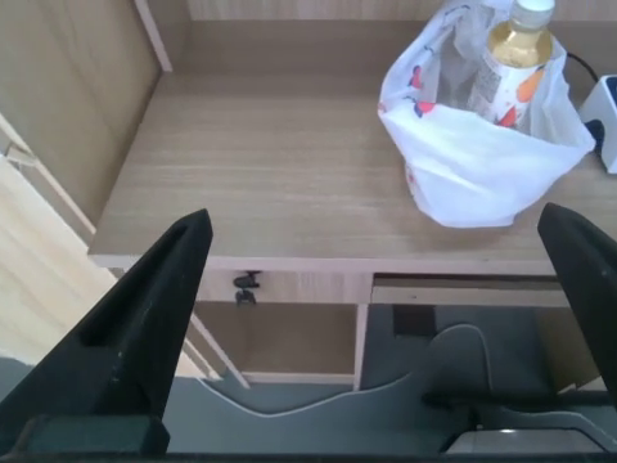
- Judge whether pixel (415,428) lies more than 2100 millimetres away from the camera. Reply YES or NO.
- NO.
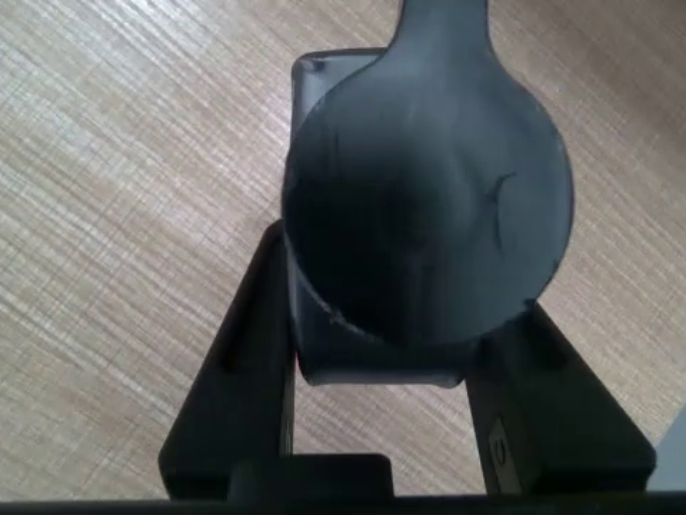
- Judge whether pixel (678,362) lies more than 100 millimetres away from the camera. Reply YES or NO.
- YES.
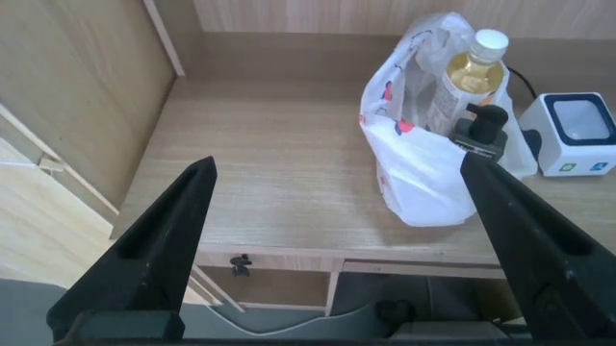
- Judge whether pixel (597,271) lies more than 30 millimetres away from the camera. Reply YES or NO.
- YES.
